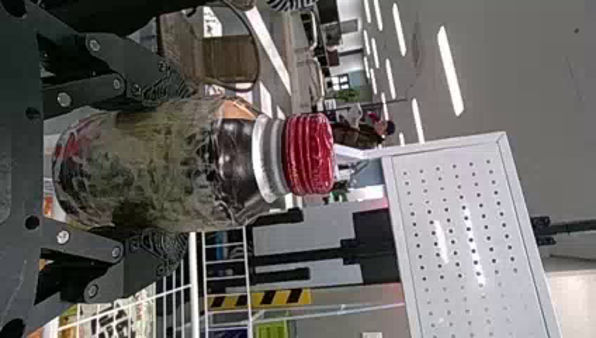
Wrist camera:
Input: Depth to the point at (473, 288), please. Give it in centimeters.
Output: Estimated at 43.4cm.
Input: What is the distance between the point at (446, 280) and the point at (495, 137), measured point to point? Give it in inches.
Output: Looks like 9.1in.
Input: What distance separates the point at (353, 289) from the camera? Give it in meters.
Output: 2.025m or so.
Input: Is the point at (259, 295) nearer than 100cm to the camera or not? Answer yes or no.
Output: No.
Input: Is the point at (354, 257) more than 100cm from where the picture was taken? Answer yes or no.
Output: Yes.
